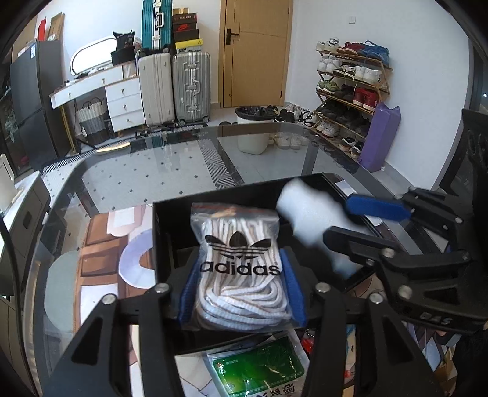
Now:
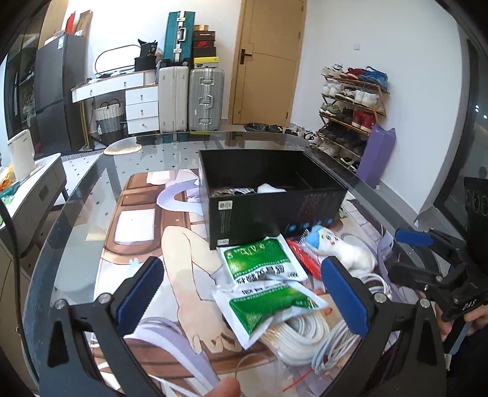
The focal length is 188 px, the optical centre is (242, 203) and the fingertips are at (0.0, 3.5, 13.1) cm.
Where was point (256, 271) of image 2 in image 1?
[258, 395]
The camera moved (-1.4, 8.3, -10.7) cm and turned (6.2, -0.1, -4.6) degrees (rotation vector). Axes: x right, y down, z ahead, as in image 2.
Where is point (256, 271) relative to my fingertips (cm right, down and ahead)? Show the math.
In image 1: (258, 395)
Lens distortion: too large to triangulate
Depth by eye ≈ 17.2 cm
Right of the camera ≈ 1.4 cm
Down from the camera ≈ 6.6 cm
From the fingertips = (right, down, depth) − fingertips = (1.4, 6.6, 17.2) − (0.0, 3.5, 13.1) = (1.4, 3.1, 4.1) cm
Would the fingertips close on that exact spot? no
